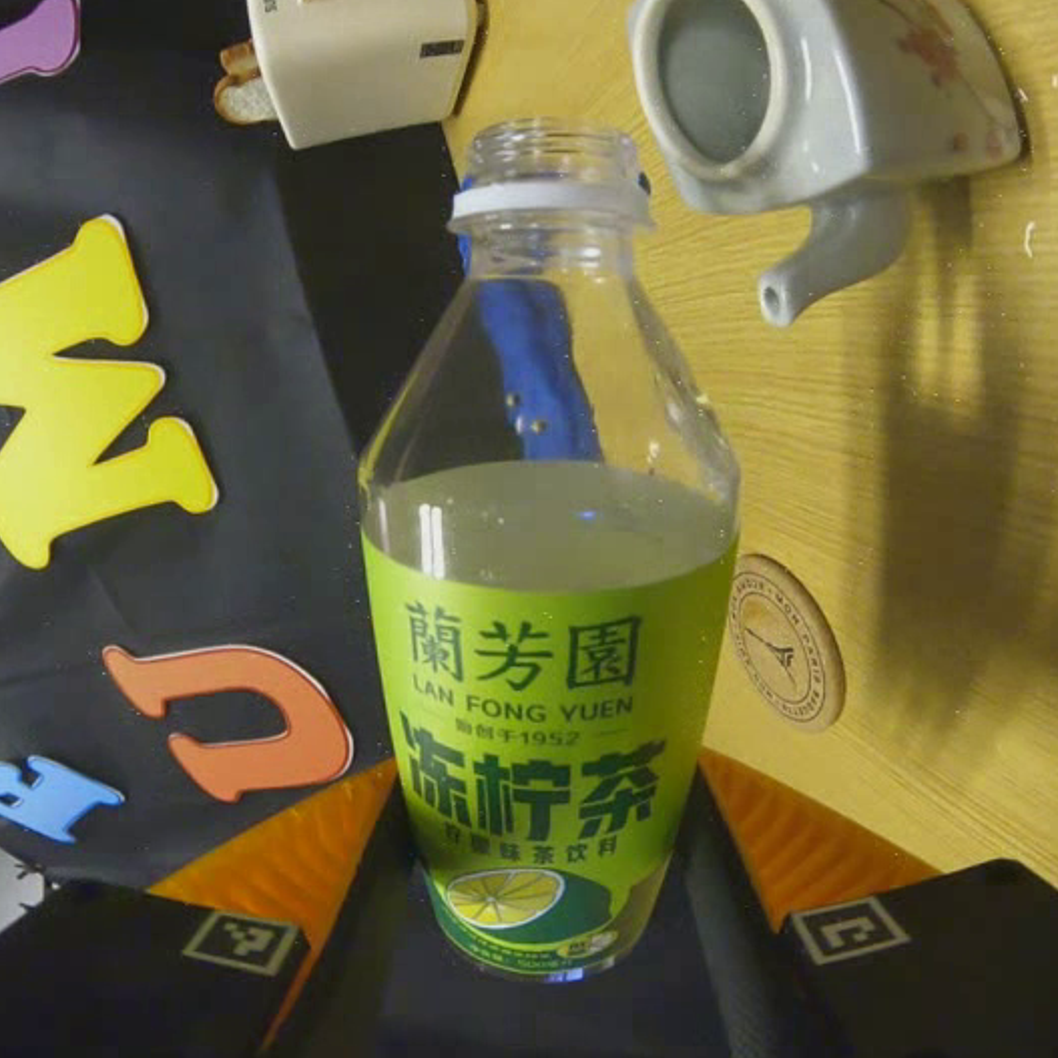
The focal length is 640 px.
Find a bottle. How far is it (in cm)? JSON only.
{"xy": [547, 603], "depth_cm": 7.9}
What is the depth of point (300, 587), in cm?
67.6
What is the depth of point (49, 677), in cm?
65.7
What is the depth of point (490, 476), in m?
0.081
